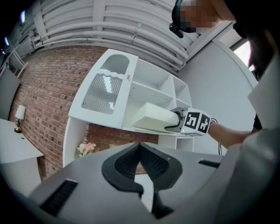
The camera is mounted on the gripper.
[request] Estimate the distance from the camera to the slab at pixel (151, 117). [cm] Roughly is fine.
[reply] 25
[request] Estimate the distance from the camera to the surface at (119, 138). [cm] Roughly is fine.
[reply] 59
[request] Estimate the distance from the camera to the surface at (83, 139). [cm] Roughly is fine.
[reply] 41
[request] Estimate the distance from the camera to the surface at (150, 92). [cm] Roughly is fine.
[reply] 53
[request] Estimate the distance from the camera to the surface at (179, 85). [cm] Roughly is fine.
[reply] 77
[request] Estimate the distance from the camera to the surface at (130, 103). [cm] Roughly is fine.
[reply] 65
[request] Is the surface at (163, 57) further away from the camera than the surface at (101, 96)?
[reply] Yep.
